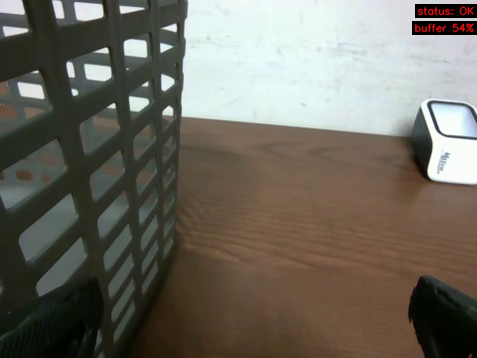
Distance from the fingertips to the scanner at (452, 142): 44.6 centimetres.
